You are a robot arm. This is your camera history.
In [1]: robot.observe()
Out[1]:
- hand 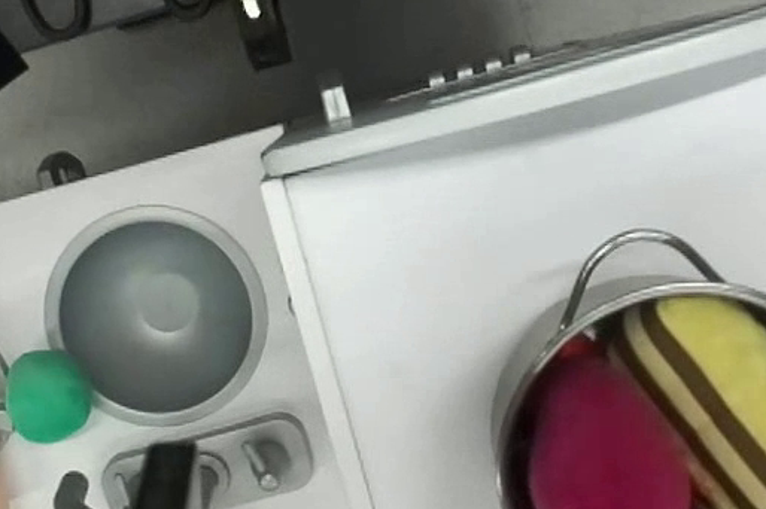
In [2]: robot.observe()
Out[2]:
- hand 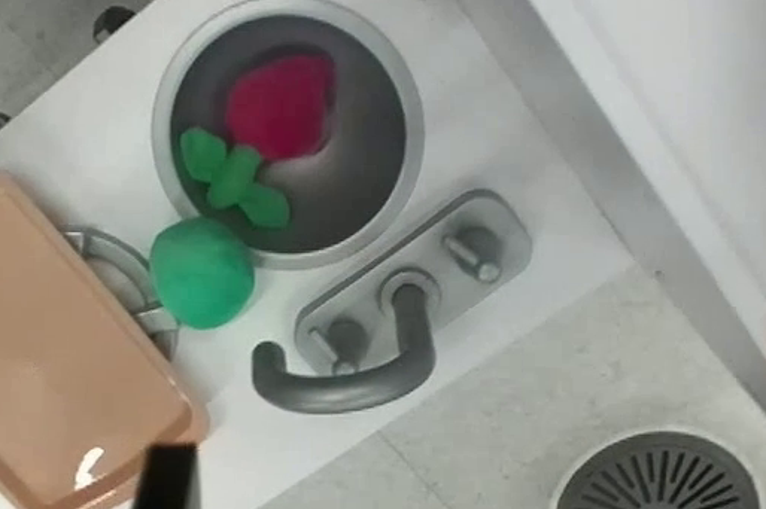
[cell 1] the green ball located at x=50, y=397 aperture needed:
0.06 m.
